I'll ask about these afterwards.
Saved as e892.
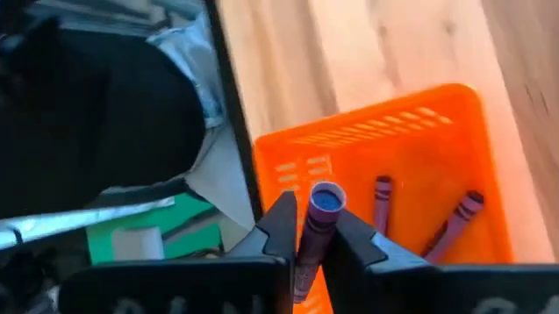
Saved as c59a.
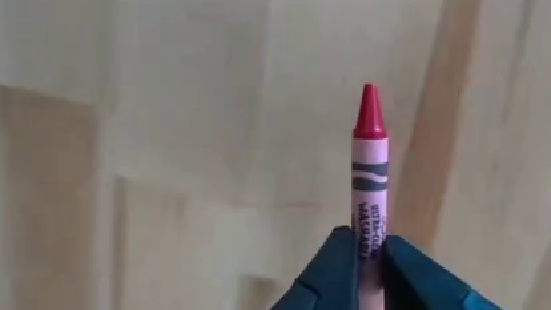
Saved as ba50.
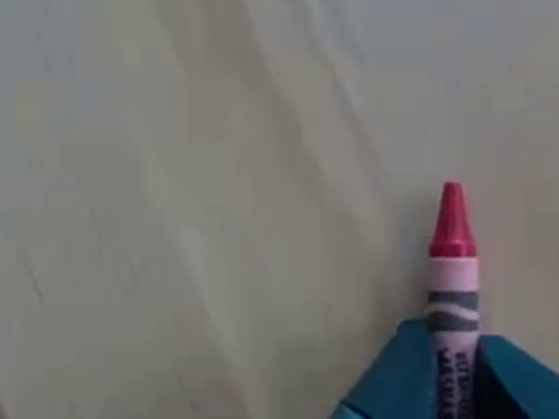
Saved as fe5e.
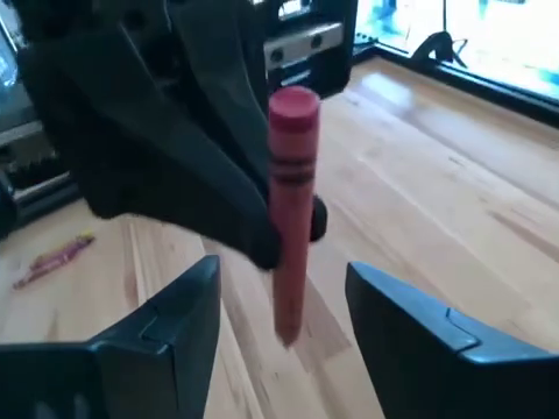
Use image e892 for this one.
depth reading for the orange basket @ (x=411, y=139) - 0.158 m
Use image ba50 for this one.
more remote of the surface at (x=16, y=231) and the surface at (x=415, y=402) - the surface at (x=16, y=231)
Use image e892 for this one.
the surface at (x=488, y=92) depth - 0.133 m
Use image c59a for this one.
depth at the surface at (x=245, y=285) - 0.142 m
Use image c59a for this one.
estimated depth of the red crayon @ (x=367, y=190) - 0.095 m
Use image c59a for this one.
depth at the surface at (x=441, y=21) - 0.103 m
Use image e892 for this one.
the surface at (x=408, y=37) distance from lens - 0.154 m
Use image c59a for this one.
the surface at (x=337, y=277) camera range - 0.076 m
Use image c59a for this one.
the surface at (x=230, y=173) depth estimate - 0.133 m
